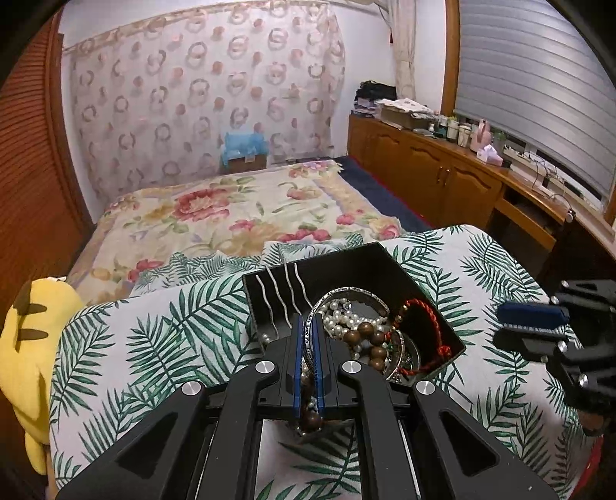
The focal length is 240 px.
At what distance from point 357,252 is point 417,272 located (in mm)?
106

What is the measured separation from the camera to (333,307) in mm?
211

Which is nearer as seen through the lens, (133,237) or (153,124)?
(133,237)

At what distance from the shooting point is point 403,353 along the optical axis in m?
0.169

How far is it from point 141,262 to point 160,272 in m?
0.141

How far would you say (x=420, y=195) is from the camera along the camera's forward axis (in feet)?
4.770

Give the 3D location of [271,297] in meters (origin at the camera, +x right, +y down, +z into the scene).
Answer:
(-0.029, 0.028, 0.185)

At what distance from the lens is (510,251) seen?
1.087 m

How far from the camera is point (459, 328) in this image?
0.205 m

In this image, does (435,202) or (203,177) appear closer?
(435,202)

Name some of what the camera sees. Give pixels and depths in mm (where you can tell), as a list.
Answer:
- floral bedspread (239, 208): 939 mm
- pearl strand (339, 319)
- leaf-print tabletop (154, 346): 182 mm
- silver bangle (308, 335)
- yellow plush toy (35, 339)
- red cord bracelet (427, 312)

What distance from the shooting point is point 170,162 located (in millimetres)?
1558

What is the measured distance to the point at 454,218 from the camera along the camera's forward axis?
1.233 metres

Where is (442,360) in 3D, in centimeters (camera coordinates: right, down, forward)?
(9.5, 7.0, 13.8)

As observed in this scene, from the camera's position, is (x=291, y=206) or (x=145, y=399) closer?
(x=145, y=399)

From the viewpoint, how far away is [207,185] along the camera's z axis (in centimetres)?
109.4

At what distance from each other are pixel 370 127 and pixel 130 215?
182.6 centimetres

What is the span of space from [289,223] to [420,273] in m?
0.631
